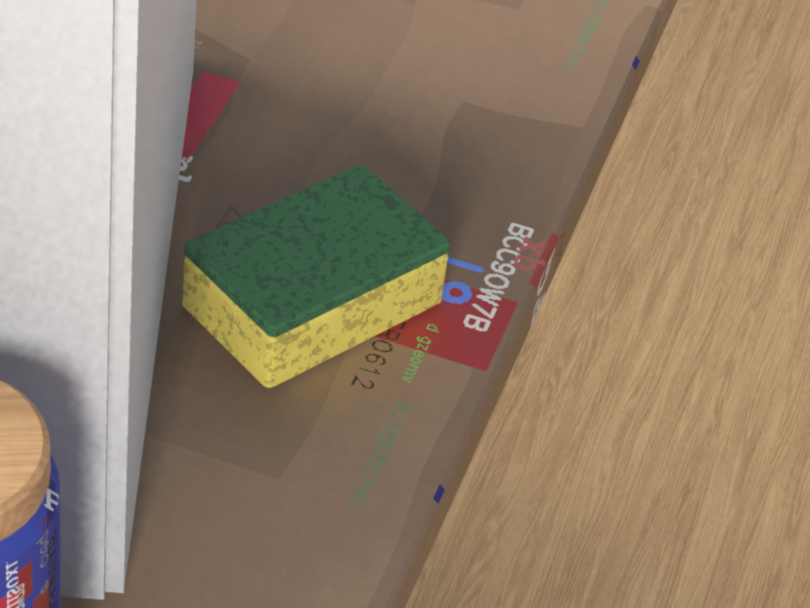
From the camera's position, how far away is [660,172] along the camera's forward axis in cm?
244.8

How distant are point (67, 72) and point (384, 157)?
1.157 ft

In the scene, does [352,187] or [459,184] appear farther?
[459,184]

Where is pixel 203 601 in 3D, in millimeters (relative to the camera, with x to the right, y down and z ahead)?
(-69, 102, 799)

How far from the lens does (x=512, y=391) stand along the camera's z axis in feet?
7.188

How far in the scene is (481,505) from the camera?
2.083 meters

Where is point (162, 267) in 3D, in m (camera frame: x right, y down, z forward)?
(-0.092, -0.014, 0.882)

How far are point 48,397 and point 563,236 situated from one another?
0.307 meters

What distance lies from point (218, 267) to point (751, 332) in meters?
1.471

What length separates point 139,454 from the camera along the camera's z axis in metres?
0.828

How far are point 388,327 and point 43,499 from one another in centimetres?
25.8

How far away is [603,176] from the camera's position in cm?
243.5

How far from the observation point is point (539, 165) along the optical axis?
98.7 centimetres

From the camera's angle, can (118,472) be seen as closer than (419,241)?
Yes

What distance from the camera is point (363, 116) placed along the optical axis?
999mm

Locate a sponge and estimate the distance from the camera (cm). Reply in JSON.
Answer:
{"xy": [314, 274], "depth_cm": 87.4}

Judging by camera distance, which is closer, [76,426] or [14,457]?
[14,457]

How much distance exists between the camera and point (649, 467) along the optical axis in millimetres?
2137
